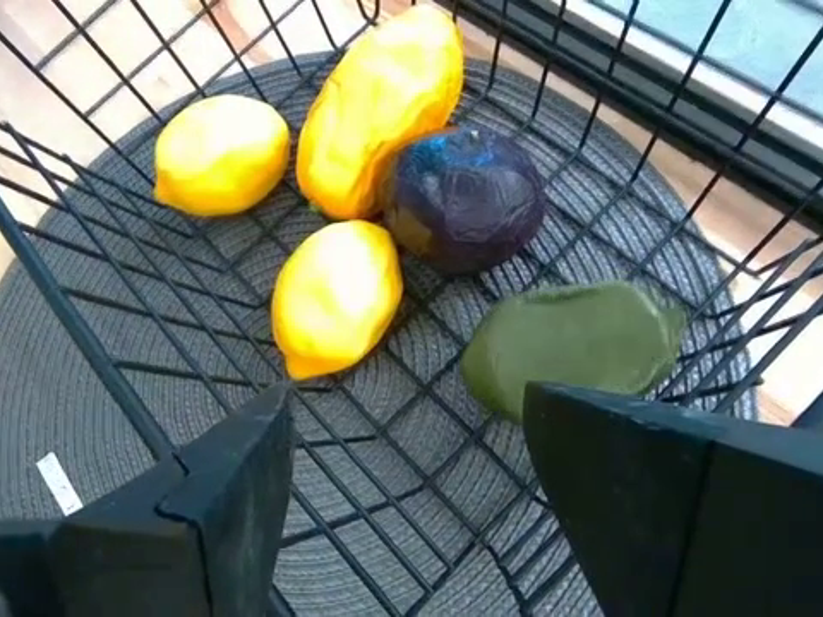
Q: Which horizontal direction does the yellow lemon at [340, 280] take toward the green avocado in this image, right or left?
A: right
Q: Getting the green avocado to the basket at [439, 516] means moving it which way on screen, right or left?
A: left
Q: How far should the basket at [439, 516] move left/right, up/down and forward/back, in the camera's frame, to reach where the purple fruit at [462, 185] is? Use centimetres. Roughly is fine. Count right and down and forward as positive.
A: (+1, -13, -2)
